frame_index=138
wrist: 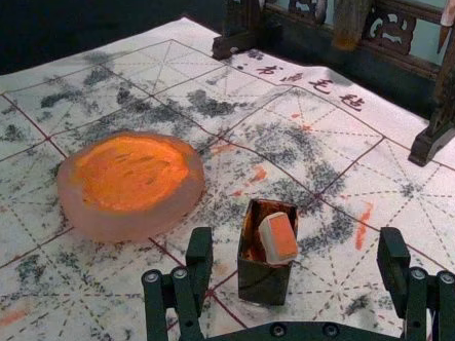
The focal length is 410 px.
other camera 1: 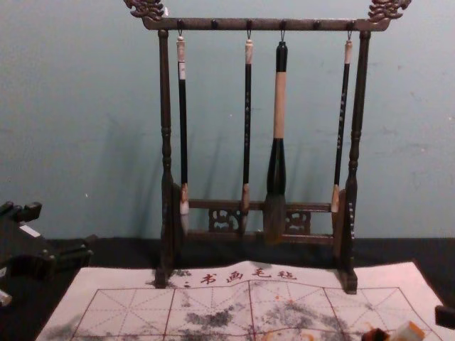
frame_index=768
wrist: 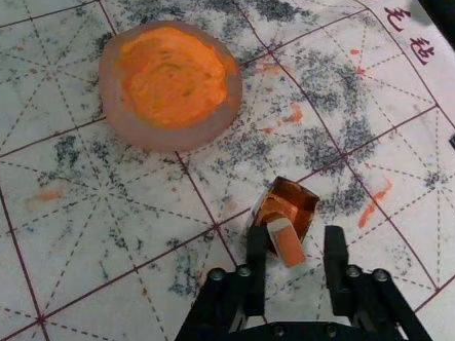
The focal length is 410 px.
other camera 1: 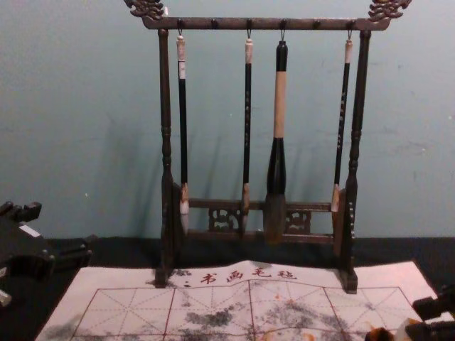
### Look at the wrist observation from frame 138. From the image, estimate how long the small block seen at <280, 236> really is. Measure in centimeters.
2.3 cm, roughly.

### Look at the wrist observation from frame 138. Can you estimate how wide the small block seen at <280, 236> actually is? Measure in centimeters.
1.5 cm or so.

